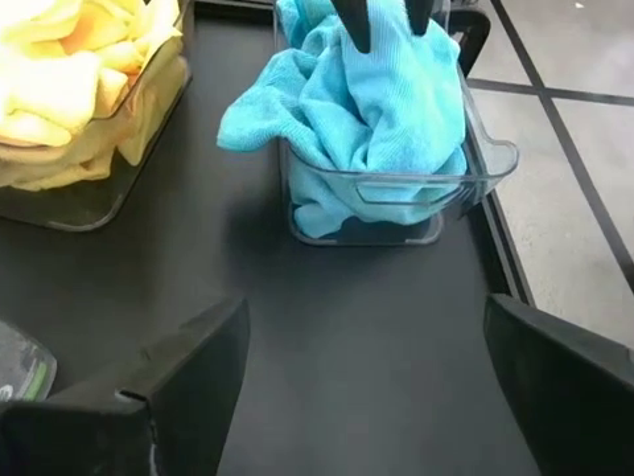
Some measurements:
Q1. How far would I have to move to get from the spot at [581, 44] to the teal towel seen at [386, 73] in a straight line?
A1. About 100.4 inches.

Q2. What depth does the camera see the teal towel seen at [386, 73] at?
A2. About 11.2 inches.

Q3. How far is the spot at [182, 142] from me, looking through this camera?
A3. About 15.8 inches.

Q4. Camera-to-spot at [581, 44] range?
A4. About 87.9 inches.

Q5. camera to the spot at [122, 185] distance pls
A5. About 14.1 inches.

Q6. Depth estimate for the spot at [141, 98], please.
A6. About 13.4 inches.

